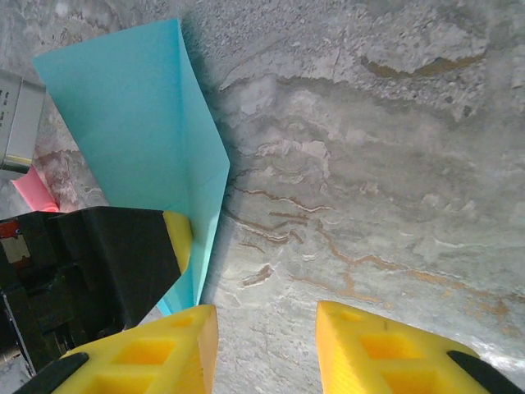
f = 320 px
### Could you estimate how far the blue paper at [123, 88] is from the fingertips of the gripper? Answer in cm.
16.7 centimetres

